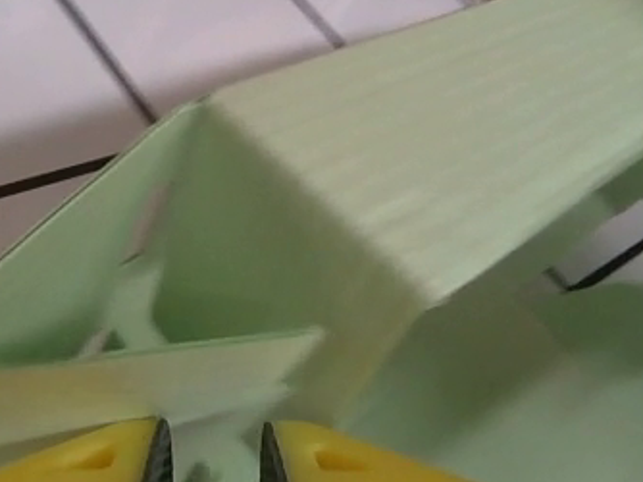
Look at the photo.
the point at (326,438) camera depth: 0.087 m
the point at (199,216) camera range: 0.097 m
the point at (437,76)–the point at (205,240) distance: 0.040 m
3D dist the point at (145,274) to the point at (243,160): 0.029 m
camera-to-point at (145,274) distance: 0.108 m
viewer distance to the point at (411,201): 0.088 m
